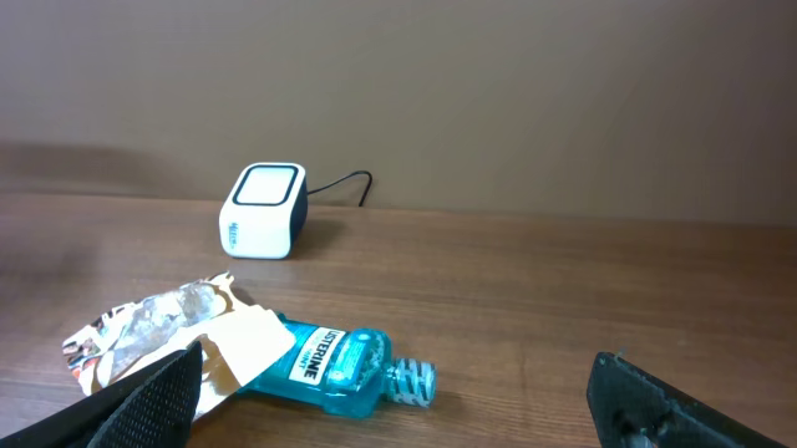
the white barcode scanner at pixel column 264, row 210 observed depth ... 48.4 centimetres.
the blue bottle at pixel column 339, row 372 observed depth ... 27.6 centimetres.
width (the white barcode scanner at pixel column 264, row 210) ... 10.5 centimetres.
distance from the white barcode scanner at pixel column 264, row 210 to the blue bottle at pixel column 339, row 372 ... 26.6 centimetres.
